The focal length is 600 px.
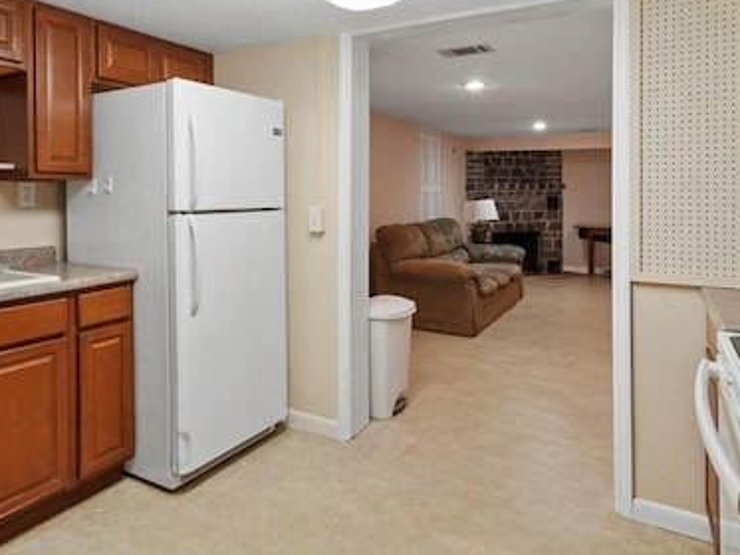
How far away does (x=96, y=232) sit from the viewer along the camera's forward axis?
2651 millimetres

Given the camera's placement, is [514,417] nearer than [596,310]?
Yes

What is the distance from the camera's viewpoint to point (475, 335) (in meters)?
5.57

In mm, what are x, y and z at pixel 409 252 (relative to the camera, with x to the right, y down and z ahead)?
(363, -244, 5918)

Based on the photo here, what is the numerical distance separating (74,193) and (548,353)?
12.3 feet

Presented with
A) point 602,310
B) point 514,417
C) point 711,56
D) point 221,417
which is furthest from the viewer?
point 602,310

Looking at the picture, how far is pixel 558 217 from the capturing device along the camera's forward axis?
10.2 meters

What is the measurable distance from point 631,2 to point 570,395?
7.84ft

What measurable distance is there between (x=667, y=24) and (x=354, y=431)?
227 cm

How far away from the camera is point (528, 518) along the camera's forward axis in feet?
7.91

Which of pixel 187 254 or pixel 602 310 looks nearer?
pixel 187 254

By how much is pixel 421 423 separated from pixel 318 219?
1.28m

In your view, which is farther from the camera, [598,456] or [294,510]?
[598,456]

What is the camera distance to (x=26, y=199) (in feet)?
8.59

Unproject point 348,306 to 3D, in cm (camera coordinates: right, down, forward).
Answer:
(-12, 15, 311)

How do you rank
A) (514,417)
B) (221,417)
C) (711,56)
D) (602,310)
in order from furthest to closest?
(602,310)
(514,417)
(221,417)
(711,56)

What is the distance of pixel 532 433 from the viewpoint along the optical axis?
10.8 ft

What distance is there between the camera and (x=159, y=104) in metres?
2.38

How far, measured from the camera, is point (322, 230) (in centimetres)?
312

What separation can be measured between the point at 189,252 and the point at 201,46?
137 centimetres

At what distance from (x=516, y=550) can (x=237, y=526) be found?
1.02m

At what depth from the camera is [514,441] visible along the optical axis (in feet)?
10.5

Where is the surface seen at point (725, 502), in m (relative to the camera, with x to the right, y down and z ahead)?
(0.74, 0.47, 1.35)
